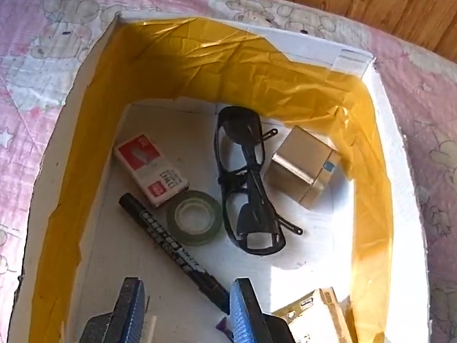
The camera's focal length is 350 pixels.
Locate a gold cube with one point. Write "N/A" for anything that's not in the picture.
(303, 172)
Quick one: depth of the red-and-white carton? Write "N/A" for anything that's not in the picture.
291 mm
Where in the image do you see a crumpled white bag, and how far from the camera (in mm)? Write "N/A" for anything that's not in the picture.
N/A
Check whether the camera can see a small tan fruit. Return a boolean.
false
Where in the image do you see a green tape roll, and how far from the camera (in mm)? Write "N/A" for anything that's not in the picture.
(194, 216), 284 mm
